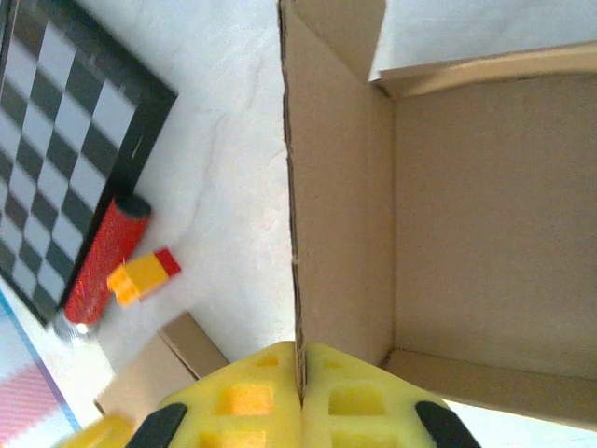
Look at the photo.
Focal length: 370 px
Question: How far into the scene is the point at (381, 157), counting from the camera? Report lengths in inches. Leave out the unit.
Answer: 8.1

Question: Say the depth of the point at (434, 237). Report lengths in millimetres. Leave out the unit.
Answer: 229

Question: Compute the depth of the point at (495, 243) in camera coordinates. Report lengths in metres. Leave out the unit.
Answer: 0.212

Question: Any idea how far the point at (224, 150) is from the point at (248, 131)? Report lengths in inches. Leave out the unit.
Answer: 1.2

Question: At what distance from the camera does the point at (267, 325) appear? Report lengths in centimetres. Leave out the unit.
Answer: 35.6

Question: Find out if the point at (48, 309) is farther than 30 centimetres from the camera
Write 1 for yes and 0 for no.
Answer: 1

